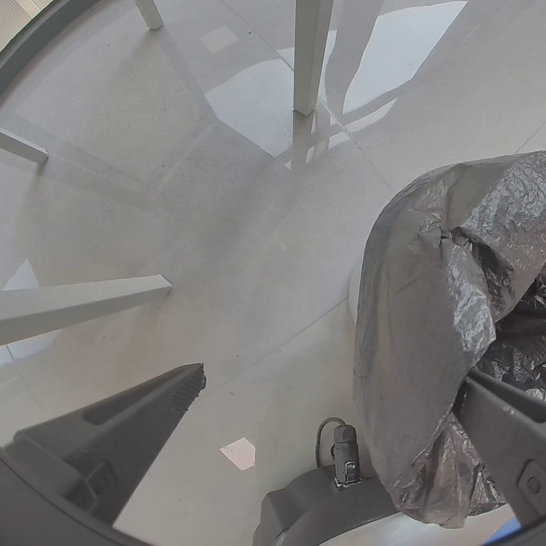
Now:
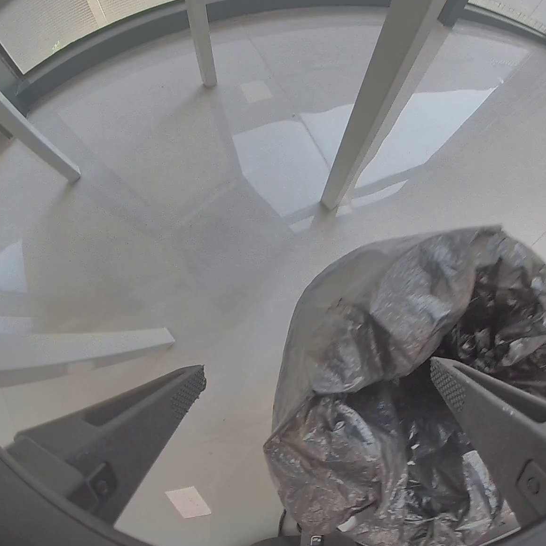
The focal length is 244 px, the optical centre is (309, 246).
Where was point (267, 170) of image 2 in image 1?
[232, 92]
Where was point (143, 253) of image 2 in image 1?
[122, 208]
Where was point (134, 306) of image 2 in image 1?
[125, 263]
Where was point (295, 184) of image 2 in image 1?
[264, 100]
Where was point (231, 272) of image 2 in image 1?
[213, 203]
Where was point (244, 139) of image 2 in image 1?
[203, 68]
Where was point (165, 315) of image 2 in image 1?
[156, 264]
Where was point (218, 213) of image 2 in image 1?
[189, 147]
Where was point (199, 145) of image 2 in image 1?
[157, 87]
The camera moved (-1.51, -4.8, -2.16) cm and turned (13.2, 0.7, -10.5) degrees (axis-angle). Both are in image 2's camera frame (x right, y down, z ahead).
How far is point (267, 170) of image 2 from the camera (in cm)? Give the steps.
Match in image 1: (232, 92)
Lens distortion: too large to triangulate
Depth by eye: about 40.5 cm
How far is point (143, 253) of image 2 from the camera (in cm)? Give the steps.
Match in image 1: (122, 208)
Lens distortion: too large to triangulate
Depth by eye: about 34.2 cm
